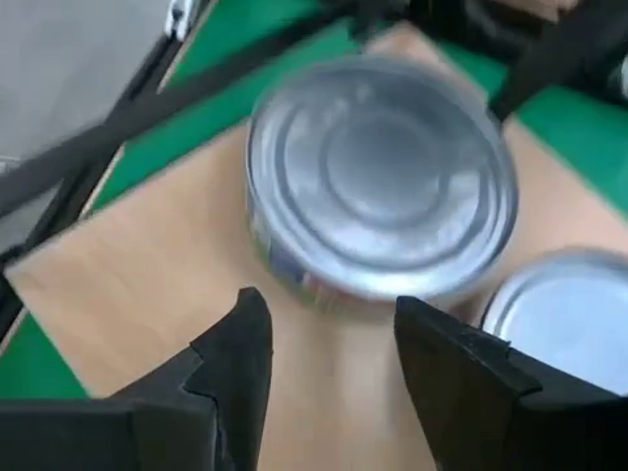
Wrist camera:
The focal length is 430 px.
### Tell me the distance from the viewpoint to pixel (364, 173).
5.0 inches

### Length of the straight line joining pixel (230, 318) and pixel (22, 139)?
47.4 inches

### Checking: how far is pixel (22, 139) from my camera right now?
40.4 inches

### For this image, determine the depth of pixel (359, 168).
5.0 inches

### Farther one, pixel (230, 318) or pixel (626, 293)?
pixel (626, 293)

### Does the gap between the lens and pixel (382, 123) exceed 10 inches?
no

